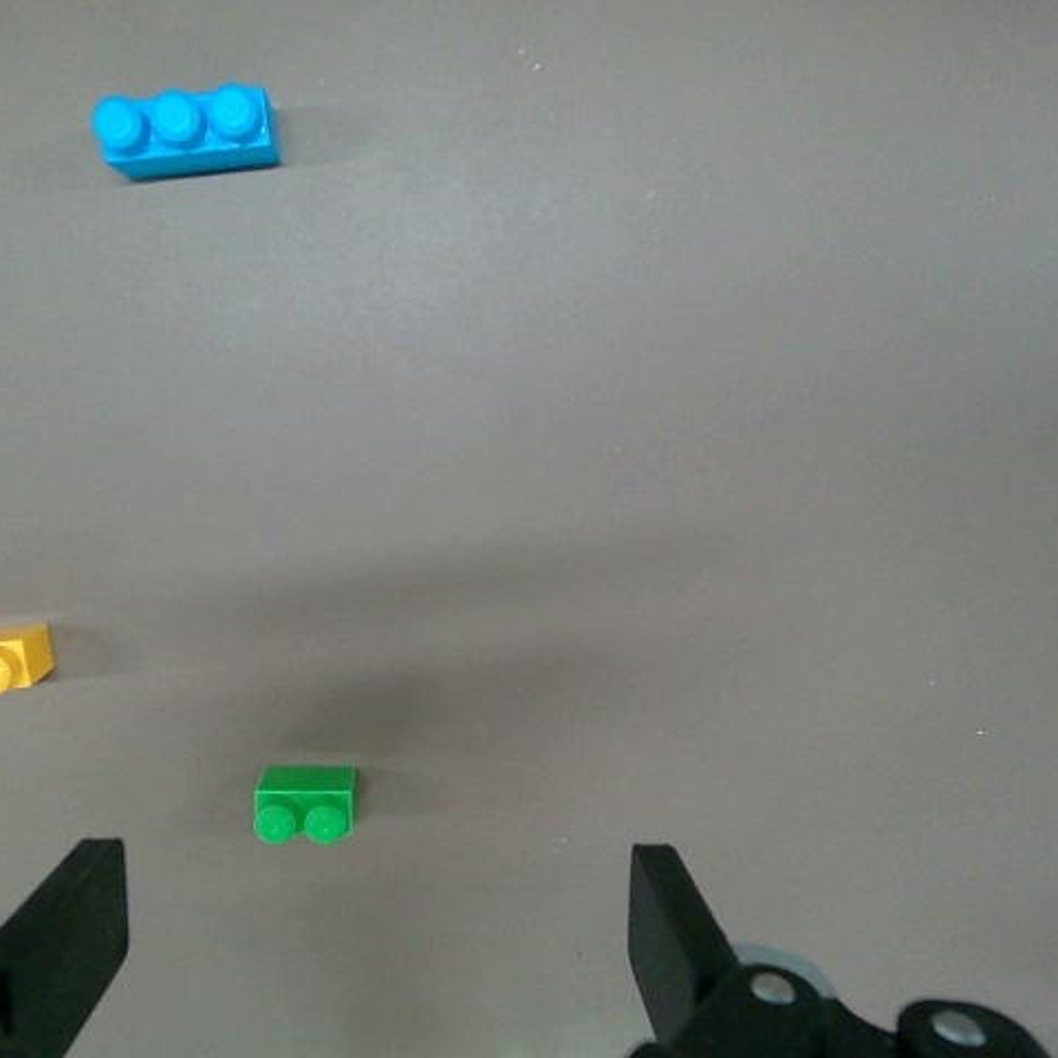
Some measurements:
**Question:** If a level laser beam moves downward across the image from its top, which of the green two-stud brick located at (294, 799) or the block located at (177, 133) does it cross first?
**Answer:** The block.

**Question:** Nudging the green two-stud brick located at (294, 799) so it sits further from the image's vertical centre line means moving it which way, left or right?
**Answer:** Left.

**Question:** Someone sharing the camera's viewpoint is told to glance toward the block located at (177, 133). With 12 o'clock straight ahead, should they glance nearer 9 o'clock or 3 o'clock?
**Answer:** 9 o'clock.

